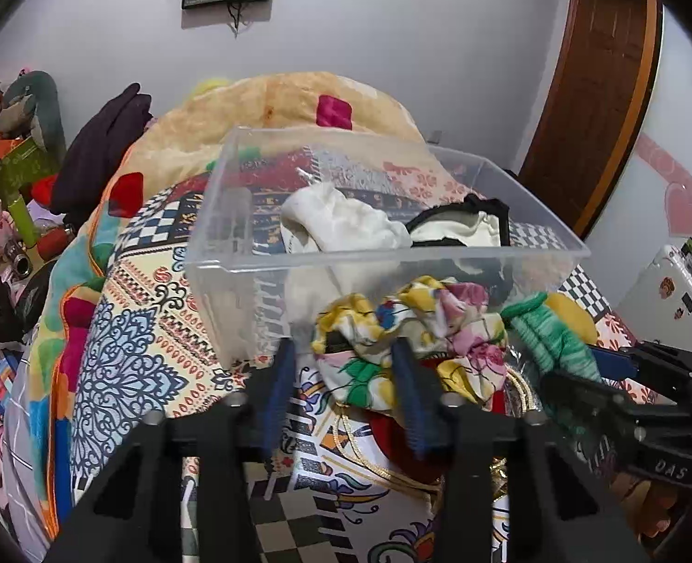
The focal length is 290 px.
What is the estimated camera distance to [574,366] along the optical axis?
0.11 metres

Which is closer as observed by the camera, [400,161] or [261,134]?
[261,134]

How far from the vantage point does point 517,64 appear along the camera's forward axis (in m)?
1.20

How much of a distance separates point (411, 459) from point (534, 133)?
233.4 cm

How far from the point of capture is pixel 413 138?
63.2 centimetres

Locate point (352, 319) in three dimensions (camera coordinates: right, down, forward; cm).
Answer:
(0.3, 1.5, 11.1)

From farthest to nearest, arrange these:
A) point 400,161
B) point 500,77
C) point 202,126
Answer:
point 500,77, point 202,126, point 400,161

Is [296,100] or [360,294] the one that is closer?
[360,294]

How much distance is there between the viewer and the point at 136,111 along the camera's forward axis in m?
0.48

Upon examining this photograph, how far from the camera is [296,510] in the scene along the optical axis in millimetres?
94

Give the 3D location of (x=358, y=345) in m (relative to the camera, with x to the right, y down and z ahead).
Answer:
(0.005, 0.025, 0.111)

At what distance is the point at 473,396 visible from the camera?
4.24 inches

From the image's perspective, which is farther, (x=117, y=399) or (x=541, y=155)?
(x=541, y=155)

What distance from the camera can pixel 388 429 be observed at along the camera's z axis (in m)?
0.13

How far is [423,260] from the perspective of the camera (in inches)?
4.35

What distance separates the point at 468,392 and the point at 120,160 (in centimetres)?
70.0

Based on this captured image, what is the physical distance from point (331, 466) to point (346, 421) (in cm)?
2.5

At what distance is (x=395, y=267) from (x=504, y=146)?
7.292 ft

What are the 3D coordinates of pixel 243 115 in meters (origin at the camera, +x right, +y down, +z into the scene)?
(-0.210, -0.338, 0.484)

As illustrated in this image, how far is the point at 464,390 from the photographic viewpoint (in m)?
0.11

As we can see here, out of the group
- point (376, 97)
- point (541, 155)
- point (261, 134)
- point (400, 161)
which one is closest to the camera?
point (261, 134)

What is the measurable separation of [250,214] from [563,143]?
2127 mm

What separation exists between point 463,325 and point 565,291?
0.23 m
